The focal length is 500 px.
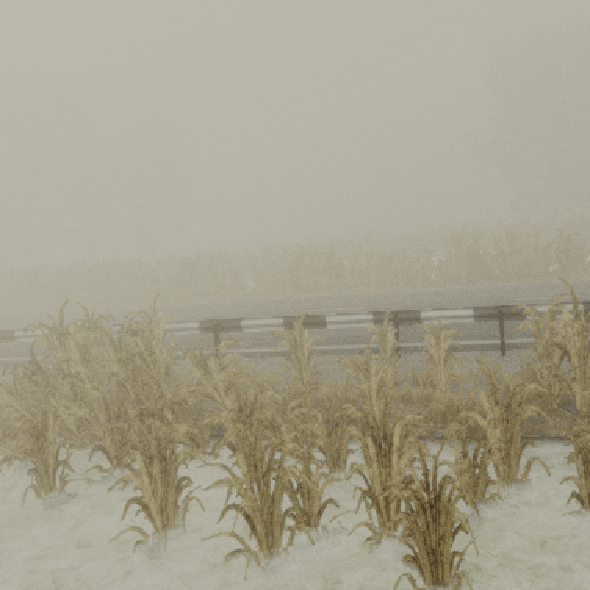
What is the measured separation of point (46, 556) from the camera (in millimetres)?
6692

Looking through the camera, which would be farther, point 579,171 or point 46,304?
point 579,171

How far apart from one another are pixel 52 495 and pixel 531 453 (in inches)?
251

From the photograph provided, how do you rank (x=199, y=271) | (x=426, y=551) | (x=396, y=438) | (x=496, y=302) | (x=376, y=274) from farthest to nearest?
(x=199, y=271) → (x=376, y=274) → (x=496, y=302) → (x=396, y=438) → (x=426, y=551)

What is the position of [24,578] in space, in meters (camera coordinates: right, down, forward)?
(-3.11, 3.25, 6.33)

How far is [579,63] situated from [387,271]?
106 ft

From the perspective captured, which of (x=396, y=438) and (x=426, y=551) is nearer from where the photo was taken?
(x=426, y=551)

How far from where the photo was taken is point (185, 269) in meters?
23.8

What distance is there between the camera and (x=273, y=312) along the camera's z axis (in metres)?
15.4

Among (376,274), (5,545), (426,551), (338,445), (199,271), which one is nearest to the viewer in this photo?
(426,551)

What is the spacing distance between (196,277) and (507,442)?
63.1 ft

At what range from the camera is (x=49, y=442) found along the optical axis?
6949 mm

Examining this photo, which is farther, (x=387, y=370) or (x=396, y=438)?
(x=387, y=370)

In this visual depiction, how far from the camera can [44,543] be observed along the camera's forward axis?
6.96 m

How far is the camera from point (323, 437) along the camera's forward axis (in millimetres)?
6655

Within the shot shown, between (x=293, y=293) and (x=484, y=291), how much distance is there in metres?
8.08

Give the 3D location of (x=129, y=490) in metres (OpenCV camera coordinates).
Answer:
(-2.36, 2.79, 7.68)

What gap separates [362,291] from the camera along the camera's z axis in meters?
18.6

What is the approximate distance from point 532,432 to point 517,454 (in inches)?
47.8
